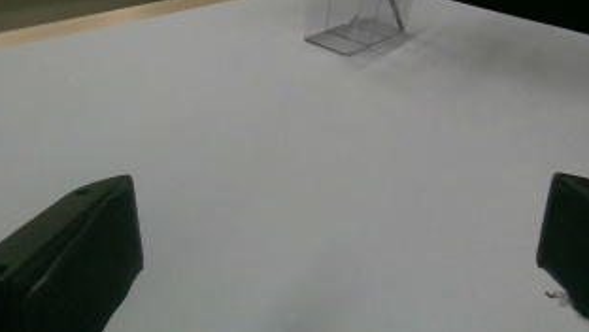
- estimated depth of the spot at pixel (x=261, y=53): 39.4 cm.
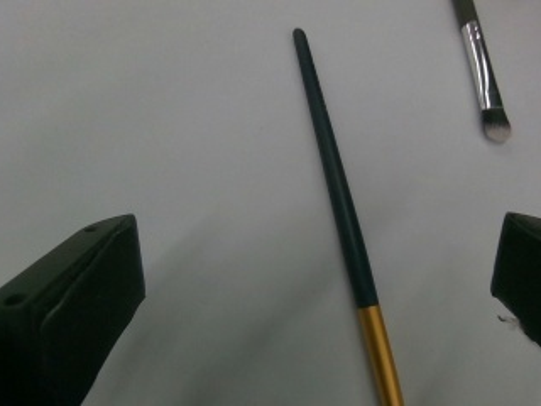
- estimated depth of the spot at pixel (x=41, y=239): 12.2 cm.
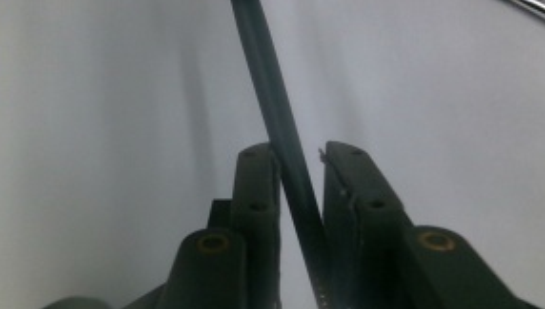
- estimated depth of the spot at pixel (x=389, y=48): 19.6 cm.
